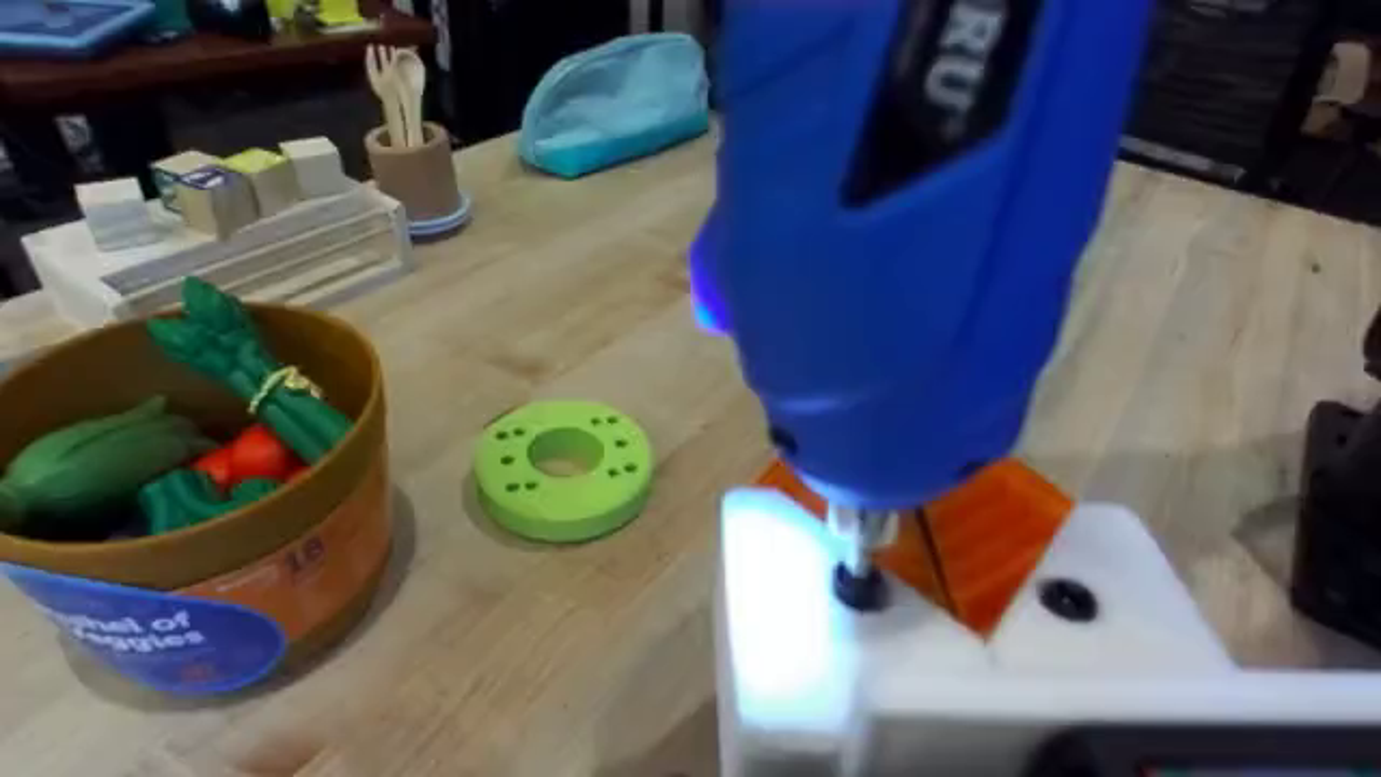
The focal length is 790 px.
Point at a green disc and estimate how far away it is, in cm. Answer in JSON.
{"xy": [564, 454], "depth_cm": 40.8}
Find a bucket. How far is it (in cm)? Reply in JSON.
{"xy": [203, 605], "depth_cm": 25.5}
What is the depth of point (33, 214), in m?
2.301
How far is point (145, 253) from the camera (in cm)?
45.1
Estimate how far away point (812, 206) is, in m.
0.108
